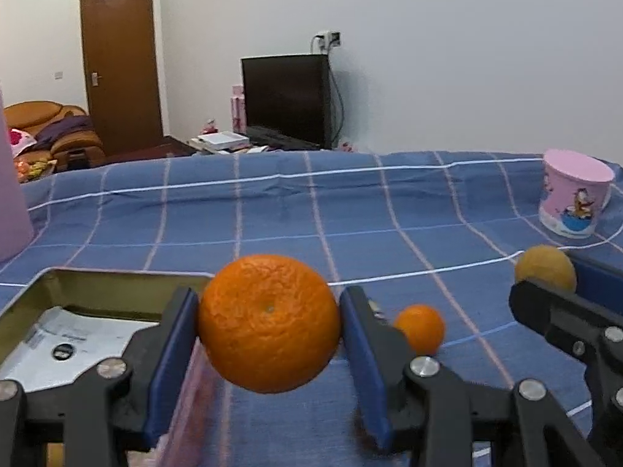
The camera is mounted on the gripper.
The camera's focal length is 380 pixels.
In this image, is the small orange fruit near column 270, row 316 narrower than 80 mm? (yes/no) Answer: Yes.
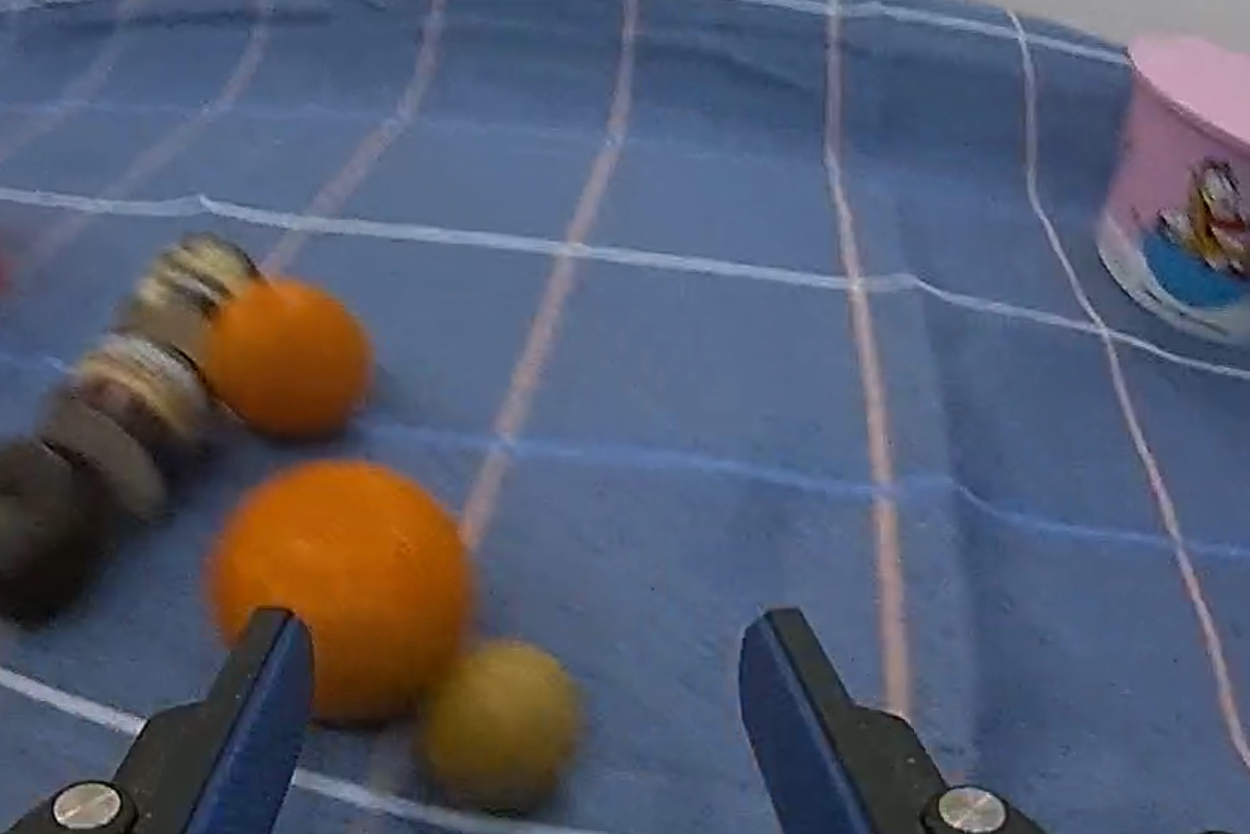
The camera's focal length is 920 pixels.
In this image, is the yellow-green fruit near column 507, row 718 narrower than 38 mm? (yes/no) Answer: Yes.
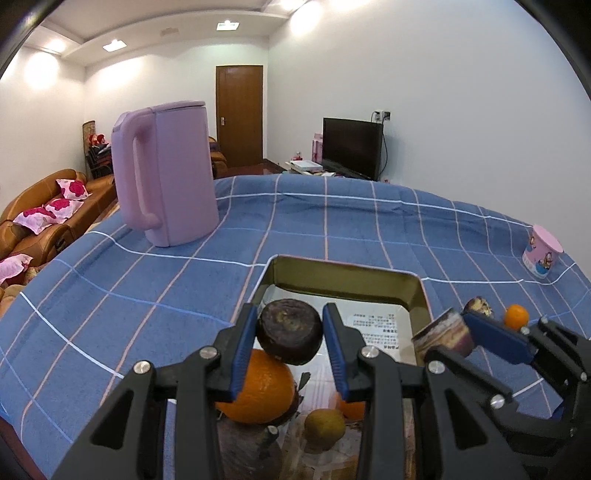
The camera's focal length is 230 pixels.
In this image, is the dark round fruit near column 288, row 325 narrower than 57 mm? (yes/no) Answer: Yes.
